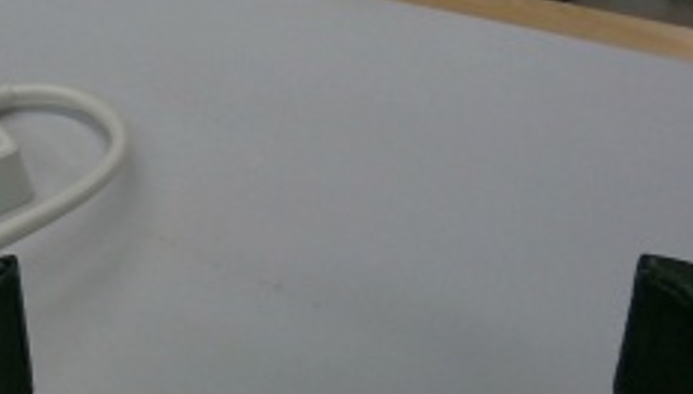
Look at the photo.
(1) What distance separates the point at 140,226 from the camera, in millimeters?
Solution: ~228 mm
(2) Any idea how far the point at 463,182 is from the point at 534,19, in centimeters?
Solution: ~20.8 cm
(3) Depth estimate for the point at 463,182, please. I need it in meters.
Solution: ~0.269 m
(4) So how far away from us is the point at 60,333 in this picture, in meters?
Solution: ~0.189 m
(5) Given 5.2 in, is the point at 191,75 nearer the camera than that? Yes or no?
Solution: no
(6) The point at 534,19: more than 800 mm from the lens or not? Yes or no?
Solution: no
